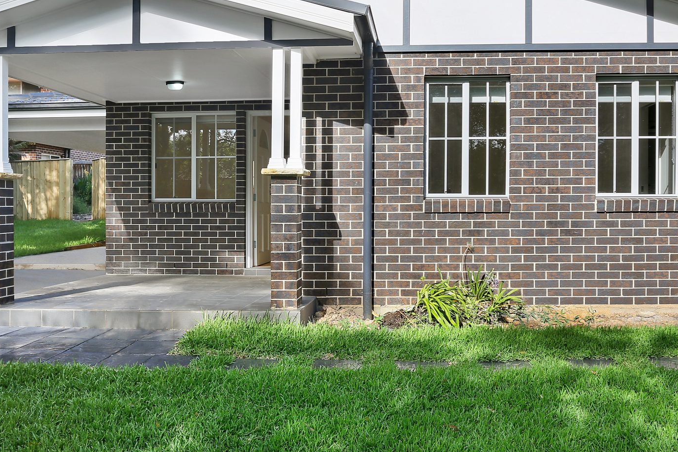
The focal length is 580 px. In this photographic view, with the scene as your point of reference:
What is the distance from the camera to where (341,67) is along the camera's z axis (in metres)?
6.49

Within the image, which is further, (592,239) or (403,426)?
(592,239)

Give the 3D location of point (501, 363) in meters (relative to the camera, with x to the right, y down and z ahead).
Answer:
(1.27, 1.07, 4.41)

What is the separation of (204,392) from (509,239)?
3.91 m

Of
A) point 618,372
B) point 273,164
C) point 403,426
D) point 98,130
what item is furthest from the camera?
point 98,130

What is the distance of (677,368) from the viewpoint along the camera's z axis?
409 centimetres

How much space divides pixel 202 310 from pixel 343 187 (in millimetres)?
1998

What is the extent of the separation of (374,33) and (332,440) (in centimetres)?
450

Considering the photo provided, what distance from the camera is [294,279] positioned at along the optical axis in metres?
5.83

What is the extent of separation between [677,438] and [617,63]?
4.64m

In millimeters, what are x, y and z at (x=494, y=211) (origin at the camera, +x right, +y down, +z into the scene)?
(1781, -169, 6412)

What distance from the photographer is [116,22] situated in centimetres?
589

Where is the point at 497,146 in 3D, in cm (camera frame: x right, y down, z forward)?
(186, -93, 654)

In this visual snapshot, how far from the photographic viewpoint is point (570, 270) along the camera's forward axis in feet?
20.9

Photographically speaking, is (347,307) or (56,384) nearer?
(56,384)

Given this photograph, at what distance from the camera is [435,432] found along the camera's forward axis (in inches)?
122

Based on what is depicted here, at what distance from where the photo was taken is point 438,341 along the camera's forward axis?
16.2 ft

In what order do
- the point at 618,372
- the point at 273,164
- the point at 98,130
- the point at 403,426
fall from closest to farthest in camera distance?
the point at 403,426
the point at 618,372
the point at 273,164
the point at 98,130

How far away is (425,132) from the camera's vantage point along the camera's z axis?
653 cm

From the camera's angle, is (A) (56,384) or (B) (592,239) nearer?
(A) (56,384)

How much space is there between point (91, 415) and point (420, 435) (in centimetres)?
189

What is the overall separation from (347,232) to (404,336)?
181 centimetres

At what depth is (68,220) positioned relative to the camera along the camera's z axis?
22.1m
